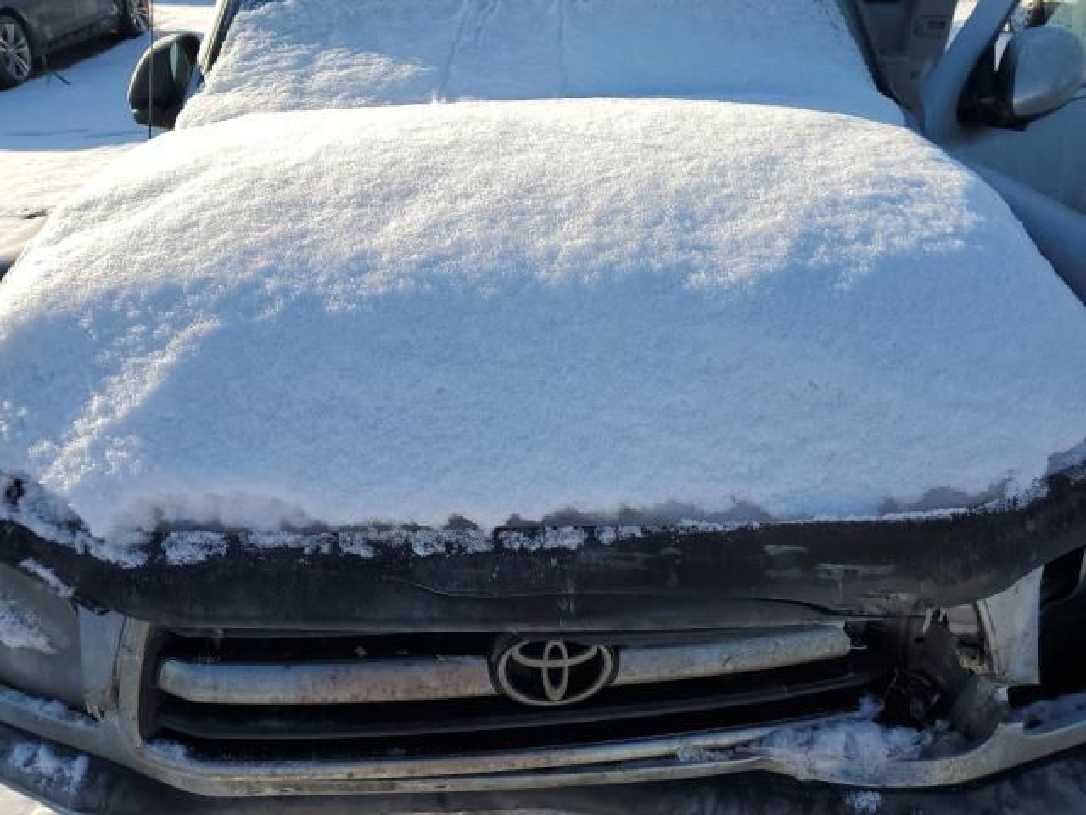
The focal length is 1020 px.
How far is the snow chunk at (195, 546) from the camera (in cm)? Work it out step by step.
Opposite edges: (161, 546), (228, 546)
Physical span ≈ 9.3 cm
Span in the image = 228 − 161 = 67 px
Depth = focal length × physical span ÷ span in the image = 1020 × 9.3 ÷ 67 = 141.6 cm
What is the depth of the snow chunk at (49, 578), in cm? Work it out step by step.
Opposite edges: (22, 560), (72, 596)
Physical span ≈ 8.8 cm
Span in the image = √((72 − 22)² + (596 − 560)²) = 62 px
Depth = focal length × physical span ÷ span in the image = 1020 × 8.8 ÷ 62 = 144.8 cm
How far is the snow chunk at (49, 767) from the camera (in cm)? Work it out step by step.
Opposite edges: (0, 757), (83, 783)
Physical span ≈ 14.1 cm
Span in the image = √((83 − 0)² + (783 − 757)²) = 87 px
Depth = focal length × physical span ÷ span in the image = 1020 × 14.1 ÷ 87 = 165.3 cm
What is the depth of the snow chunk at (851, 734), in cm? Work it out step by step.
Opposite edges: (748, 749), (931, 737)
Physical span ≈ 28.2 cm
Span in the image = √((931 − 748)² + (749 − 737)²) = 183 px
Depth = focal length × physical span ÷ span in the image = 1020 × 28.2 ÷ 183 = 157.2 cm
